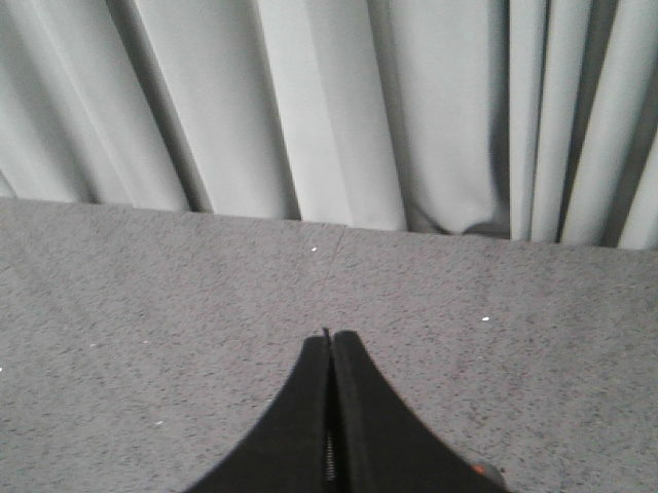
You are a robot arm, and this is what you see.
viewer distance to the surface at <468, 395> ... 41.3 centimetres
camera distance difference the surface at <552, 241> vs the surface at <498, 53> ... 8.5 centimetres
measured depth of the surface at <235, 113> ... 54.9 centimetres
depth to the surface at <495, 423> ... 39.3 centimetres
the surface at <312, 471> depth ... 6.4 centimetres
the surface at <483, 278> camera range ... 50.9 centimetres
the surface at <235, 113> to the surface at <483, 278> dist ... 31.5 centimetres
distance from the surface at <495, 423> to the surface at <468, 395> ... 2.9 centimetres
